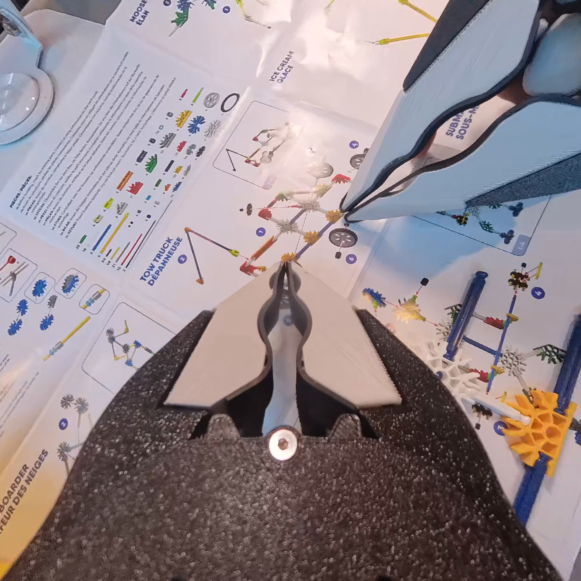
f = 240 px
**Question:** Checking: how far is pixel column 58, row 88 from pixel column 13, row 14?
(A) 0.107 m
(B) 0.169 m
(C) 0.068 m
(D) 0.043 m
**Answer:** (C)

**Question:** Estimate depth: pixel column 386, row 214.
(A) 0.070 m
(B) 0.280 m
(C) 0.035 m
(D) 0.140 m
**Answer:** (D)

**Question:** Which one is less deep in the scene, pixel column 411, row 127 or pixel column 110, row 229?
(A) pixel column 110, row 229
(B) pixel column 411, row 127
**Answer:** (B)

**Question:** Pixel column 58, row 88 closer than pixel column 398, row 31?
(A) Yes
(B) No
**Answer:** (B)

**Question:** How far off is pixel column 84, row 14 from whoever took this picture?
(A) 0.377 m
(B) 0.249 m
**Answer:** (B)

**Question:** Find the depth of pixel column 13, row 14.
(A) 0.218 m
(B) 0.390 m
**Answer:** (A)

